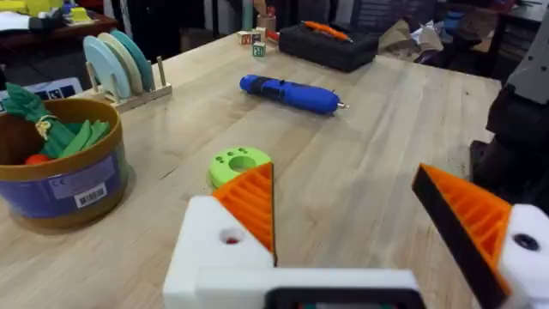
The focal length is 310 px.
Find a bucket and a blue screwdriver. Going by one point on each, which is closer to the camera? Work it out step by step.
Bucket: pixel (60, 166), depth ~ 29.2 cm
Blue screwdriver: pixel (287, 92), depth ~ 59.8 cm
Comparison: 29.2 < 59.8
Answer: bucket
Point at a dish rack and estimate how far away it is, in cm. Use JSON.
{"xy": [120, 64], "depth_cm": 52.0}
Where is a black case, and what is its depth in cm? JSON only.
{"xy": [326, 43], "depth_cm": 78.3}
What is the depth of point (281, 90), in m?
0.60
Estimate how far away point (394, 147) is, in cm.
52.1
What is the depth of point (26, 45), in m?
1.26
